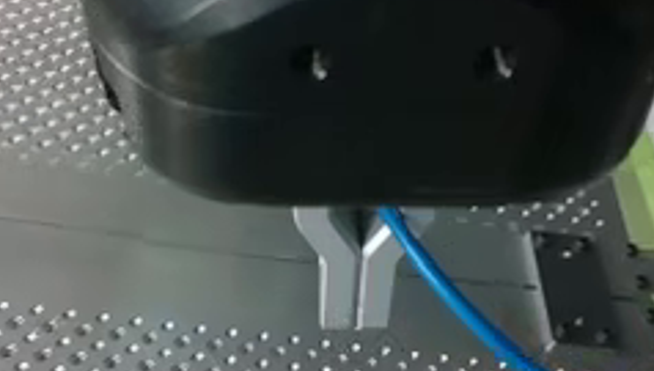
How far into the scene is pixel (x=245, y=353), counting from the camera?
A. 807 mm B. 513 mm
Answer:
B
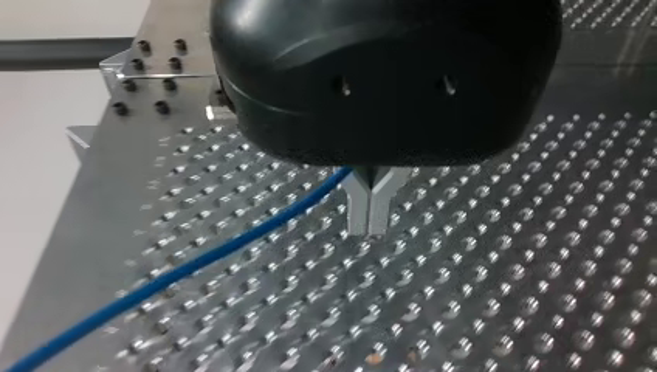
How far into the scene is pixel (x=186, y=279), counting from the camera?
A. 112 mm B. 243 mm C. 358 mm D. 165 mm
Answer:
B
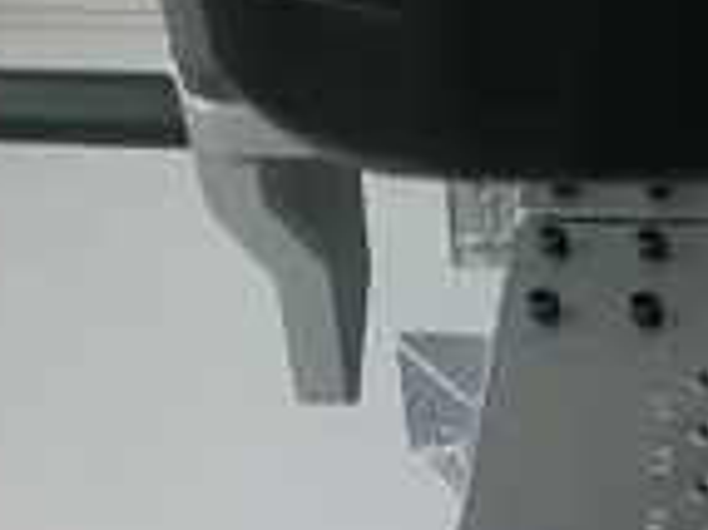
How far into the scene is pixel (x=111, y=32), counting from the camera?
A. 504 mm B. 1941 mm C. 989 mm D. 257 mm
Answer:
B
